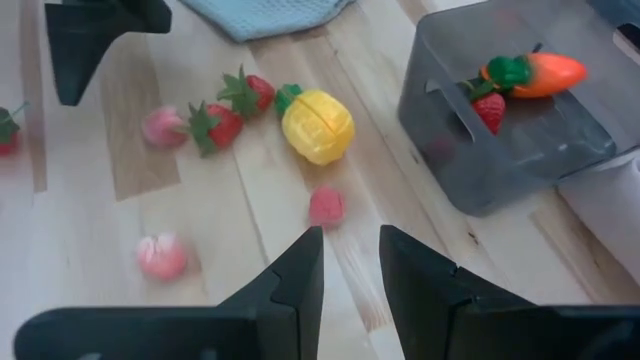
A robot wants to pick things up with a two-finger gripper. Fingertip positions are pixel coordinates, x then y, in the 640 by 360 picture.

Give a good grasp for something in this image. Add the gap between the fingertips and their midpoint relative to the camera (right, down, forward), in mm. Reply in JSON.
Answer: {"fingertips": [[294, 203], [357, 219]], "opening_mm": 48, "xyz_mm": [3, 21, 237]}

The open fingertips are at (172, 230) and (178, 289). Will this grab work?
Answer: Yes

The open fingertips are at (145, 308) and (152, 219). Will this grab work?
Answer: Yes

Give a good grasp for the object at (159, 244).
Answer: [[143, 292], [192, 229]]

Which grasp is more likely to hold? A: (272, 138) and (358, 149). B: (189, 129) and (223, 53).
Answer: A

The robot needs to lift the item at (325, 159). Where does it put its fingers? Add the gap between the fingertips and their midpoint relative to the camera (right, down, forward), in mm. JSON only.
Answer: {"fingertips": [[261, 125], [373, 145]], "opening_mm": 89, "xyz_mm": [-3, -37, 256]}

